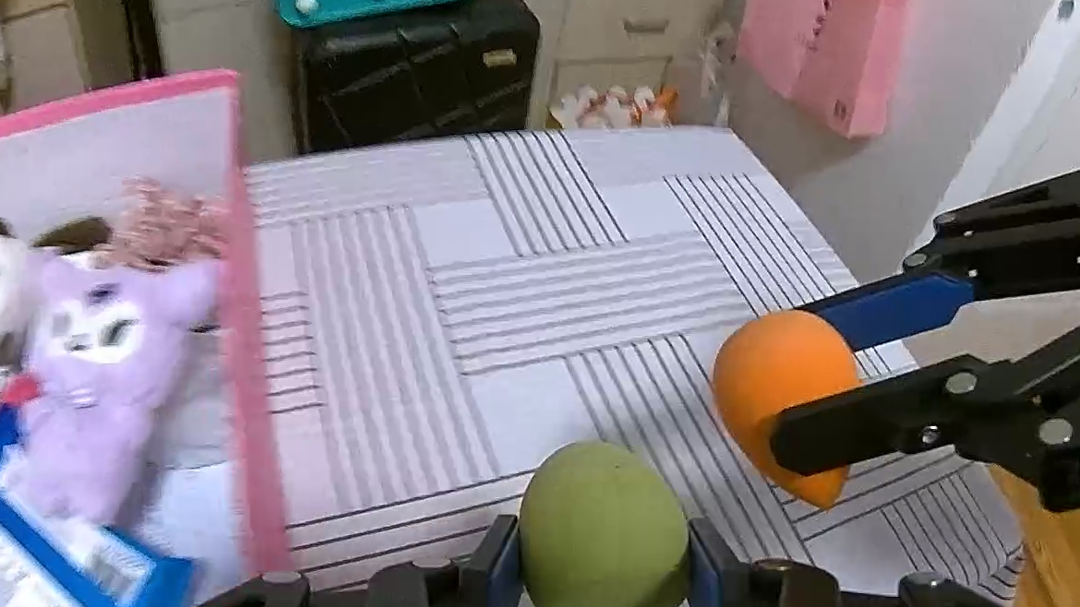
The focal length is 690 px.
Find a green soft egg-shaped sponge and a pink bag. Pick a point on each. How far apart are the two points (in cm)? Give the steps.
Green soft egg-shaped sponge: pixel (602, 529), depth: about 13.4 cm
Pink bag: pixel (828, 5), depth: about 88.2 cm
Gap in the image plane: about 67.9 cm
Depth gap = 88.2 - 13.4 = 74.8 cm
Total distance = sqrt(gap in the image plane^2 + depth gap^2) = sqrt(67.9^2 + 74.8^2) = 101.0 cm
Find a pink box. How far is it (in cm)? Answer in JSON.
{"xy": [54, 163], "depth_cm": 26.1}
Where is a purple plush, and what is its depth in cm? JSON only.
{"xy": [110, 334], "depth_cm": 20.1}
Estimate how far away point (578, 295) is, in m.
0.378
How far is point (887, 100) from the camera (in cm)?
88.7
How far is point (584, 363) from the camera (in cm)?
35.0
